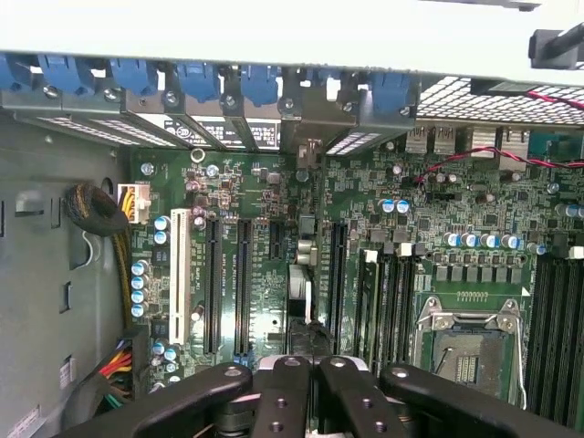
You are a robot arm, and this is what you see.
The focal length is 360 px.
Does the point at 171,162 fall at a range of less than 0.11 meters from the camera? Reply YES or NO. NO.
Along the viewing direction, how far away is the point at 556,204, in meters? 0.244 meters.
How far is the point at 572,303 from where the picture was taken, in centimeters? 24.8 centimeters.
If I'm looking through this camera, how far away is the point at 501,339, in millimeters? 248 millimeters.
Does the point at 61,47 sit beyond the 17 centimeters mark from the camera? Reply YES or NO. NO.
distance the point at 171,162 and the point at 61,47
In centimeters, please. 15.3 centimeters.
